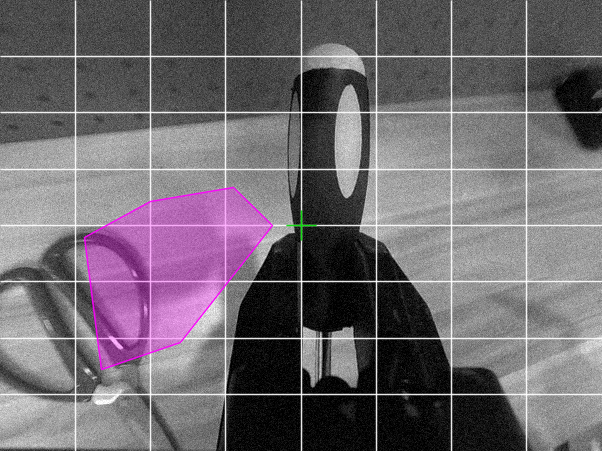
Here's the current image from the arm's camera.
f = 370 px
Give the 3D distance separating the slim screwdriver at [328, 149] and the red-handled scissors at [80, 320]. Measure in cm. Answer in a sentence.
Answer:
That's roughly 19.0 cm.
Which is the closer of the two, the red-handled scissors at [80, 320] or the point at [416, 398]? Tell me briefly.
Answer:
The point at [416, 398].
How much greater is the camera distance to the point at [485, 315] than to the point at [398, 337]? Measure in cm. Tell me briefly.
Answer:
20.2 cm more distance.
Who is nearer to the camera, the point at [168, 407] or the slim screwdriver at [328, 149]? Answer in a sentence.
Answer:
That would be the slim screwdriver at [328, 149].
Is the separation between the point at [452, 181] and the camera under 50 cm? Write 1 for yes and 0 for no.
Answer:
1
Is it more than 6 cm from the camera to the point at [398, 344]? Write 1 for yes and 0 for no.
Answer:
1
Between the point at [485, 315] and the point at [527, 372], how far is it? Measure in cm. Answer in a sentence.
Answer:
I get 5.0 cm.
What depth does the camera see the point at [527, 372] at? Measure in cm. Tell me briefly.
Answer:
Maybe 27.2 cm.
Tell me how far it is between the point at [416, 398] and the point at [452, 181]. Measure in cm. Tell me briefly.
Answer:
Roughly 28.4 cm in a straight line.
